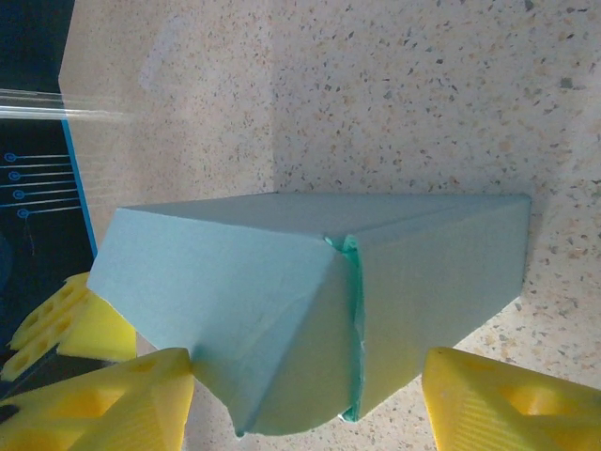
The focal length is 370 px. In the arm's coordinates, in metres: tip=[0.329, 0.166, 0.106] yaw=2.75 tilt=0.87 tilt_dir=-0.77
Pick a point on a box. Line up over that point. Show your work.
Box: pixel (236, 272)
Spot straight below the gripper: (307, 365)
Gap right in the image ≈ -0.014 m
Gap up in the image ≈ 0.024 m
Image right, in the arm's axes = (cos(yaw), sin(yaw)) = (cos(2.75), sin(2.75)) = (-0.924, 0.382)
Image up, in the arm's axes = (-sin(yaw), cos(yaw)) = (-0.382, -0.924)
Move = gap right * image right + gap up * image up = -0.014 * (-0.924, 0.382) + 0.024 * (-0.382, -0.924) = (0.004, -0.028) m
Target = tip + move = (0.329, 0.166) + (0.004, -0.028) = (0.333, 0.138) m
Distance to move = sqrt(0.004^2 + (-0.028)^2) = 0.028 m
Lined up before moving (within 0.02 m)? 0.028 >= 0.02, so no
